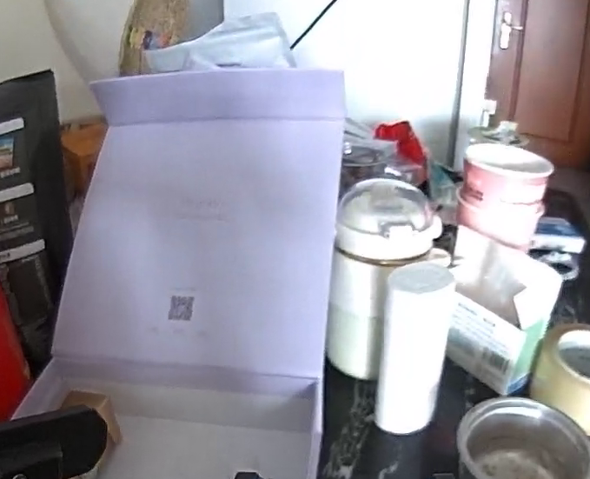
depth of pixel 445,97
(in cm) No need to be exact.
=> ~95 cm
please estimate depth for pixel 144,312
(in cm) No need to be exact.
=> ~40 cm
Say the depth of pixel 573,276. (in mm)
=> ~624 mm
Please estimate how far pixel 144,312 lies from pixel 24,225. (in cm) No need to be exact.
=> ~13 cm
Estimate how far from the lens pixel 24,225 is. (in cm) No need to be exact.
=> ~40 cm
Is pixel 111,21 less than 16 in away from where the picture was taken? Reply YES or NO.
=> NO
